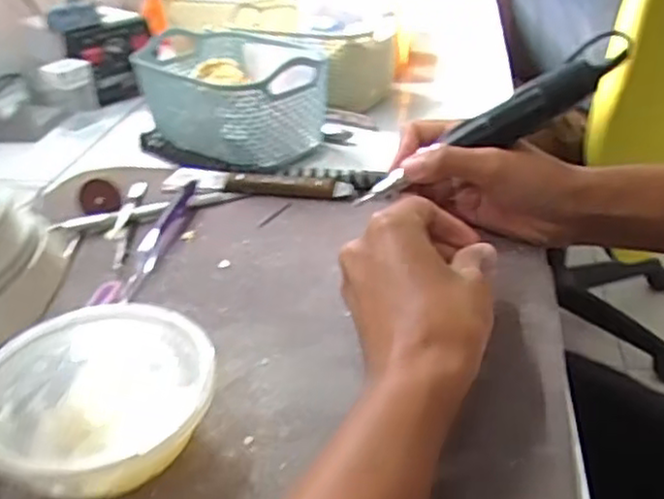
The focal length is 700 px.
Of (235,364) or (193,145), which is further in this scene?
(193,145)

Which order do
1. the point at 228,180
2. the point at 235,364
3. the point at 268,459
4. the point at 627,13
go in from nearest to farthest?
1. the point at 268,459
2. the point at 235,364
3. the point at 228,180
4. the point at 627,13

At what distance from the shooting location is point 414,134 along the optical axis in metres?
0.472

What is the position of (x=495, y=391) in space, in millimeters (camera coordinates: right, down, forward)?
(81, 70, 346)

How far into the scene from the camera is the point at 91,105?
0.744 m

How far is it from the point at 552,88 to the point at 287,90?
230mm

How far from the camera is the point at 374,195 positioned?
1.507 ft

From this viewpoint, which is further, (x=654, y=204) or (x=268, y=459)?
(x=654, y=204)

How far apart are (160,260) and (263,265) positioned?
7.2 cm

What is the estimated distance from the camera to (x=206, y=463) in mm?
318

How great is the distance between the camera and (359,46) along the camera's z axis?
65.2cm

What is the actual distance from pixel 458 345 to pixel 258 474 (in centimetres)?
10.6

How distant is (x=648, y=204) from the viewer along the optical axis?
1.442ft

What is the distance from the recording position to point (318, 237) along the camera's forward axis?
0.488 m

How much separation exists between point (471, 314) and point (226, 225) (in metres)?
0.234

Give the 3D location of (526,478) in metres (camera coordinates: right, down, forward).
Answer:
(0.084, 0.099, 0.304)

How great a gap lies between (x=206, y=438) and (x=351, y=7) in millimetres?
864

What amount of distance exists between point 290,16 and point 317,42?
0.536 feet

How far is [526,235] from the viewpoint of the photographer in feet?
1.523

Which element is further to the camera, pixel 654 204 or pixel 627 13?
pixel 627 13

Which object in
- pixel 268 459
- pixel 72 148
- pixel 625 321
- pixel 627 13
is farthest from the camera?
pixel 625 321

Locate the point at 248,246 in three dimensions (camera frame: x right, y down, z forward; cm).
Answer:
(-5.7, -0.2, 48.1)

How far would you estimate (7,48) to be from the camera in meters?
0.882
